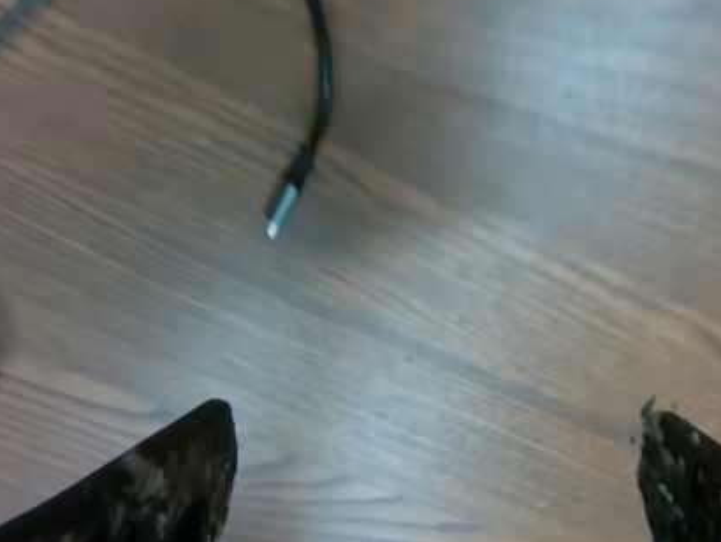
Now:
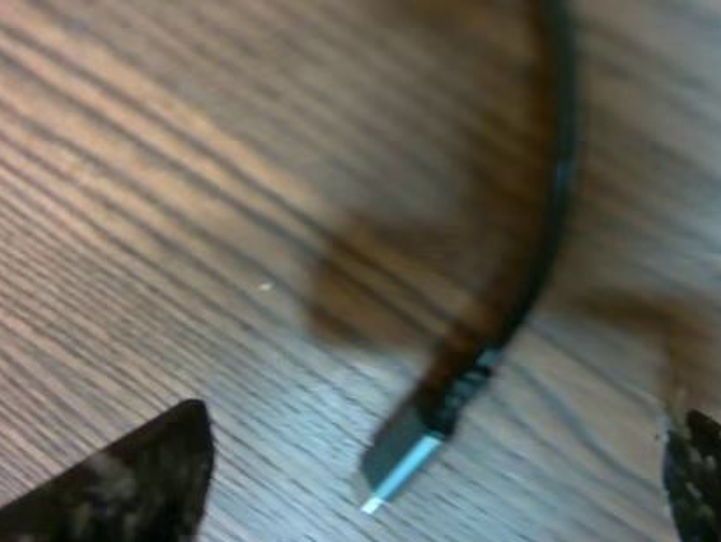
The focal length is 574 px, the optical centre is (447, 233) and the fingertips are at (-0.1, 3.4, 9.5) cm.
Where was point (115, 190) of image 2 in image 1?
[122, 104]
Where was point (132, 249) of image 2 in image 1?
[134, 132]
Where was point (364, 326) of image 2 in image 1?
[255, 152]
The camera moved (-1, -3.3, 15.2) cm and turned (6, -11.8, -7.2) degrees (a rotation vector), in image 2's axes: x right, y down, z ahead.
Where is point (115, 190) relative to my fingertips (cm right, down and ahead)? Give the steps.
Match in image 1: (122, 104)
Lens distortion: small
Corrected for the turn = (122, 104) rotated by (-6, 11.8, 7.2) degrees = (281, 146)
Parallax in x = 281 − 115 = 166 px
Pixels from centre = 281 − 447 = -166 px
Depth = (focal length × move right − pixels from centre × move ahead) ÷ parallax = (574 × (-1) − (-166) × 15.2) ÷ 166 = (-574 − (-2523.2)) ÷ 166 = 1949.2 ÷ 166 = 11.7 cm
Right of the camera = (x − centre x) × depth ÷ focal length = (115 − 447) × 11.7 ÷ 574 = -6.8 cm
Down from the camera = (y − centre y) × depth ÷ focal length = (190 − 233) × 11.7 ÷ 574 = -0.9 cm
Offset = (right, down, depth) − fingertips = (-6.8, -0.9, 11.7) − (-0.1, 3.4, 9.5) = (-6.7, -4.3, 2.2) cm
If I closed now, would that point be between the fingertips? no
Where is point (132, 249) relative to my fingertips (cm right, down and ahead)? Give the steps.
Match in image 1: (134, 132)
Lens distortion: small
Corrected for the turn = (134, 132) rotated by (-6, 11.8, 7.2) degrees = (286, 171)
Parallax in x = 286 − 132 = 154 px
Pixels from centre = 286 − 447 = -161 px
Depth = (focal length × move right − pixels from centre × move ahead) ÷ parallax = (574 × (-1) − (-161) × 15.2) ÷ 154 = (-574 − (-2447.2)) ÷ 154 = 1873.2 ÷ 154 = 12.2 cm
Right of the camera = (x − centre x) × depth ÷ focal length = (132 − 447) × 12.2 ÷ 574 = -6.7 cm
Down from the camera = (y − centre y) × depth ÷ focal length = (249 − 233) × 12.2 ÷ 574 = 0.3 cm
Offset = (right, down, depth) − fingertips = (-6.7, 0.3, 12.2) − (-0.1, 3.4, 9.5) = (-6.6, -3.1, 2.7) cm
If I closed now, would that point be between the fingertips? no
